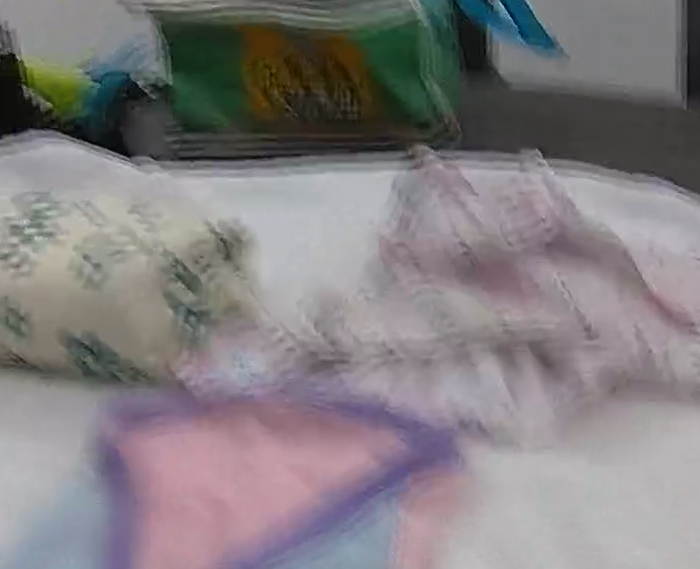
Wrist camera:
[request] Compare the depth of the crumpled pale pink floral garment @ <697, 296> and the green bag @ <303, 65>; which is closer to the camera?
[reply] The crumpled pale pink floral garment.
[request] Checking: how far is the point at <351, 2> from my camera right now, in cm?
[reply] ~62.4 cm.
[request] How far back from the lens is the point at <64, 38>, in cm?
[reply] ~256.1 cm.
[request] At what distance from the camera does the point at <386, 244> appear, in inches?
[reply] ~16.6 in.
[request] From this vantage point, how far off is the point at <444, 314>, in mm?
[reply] ~333 mm.
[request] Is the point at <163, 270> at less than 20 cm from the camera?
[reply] Nope.
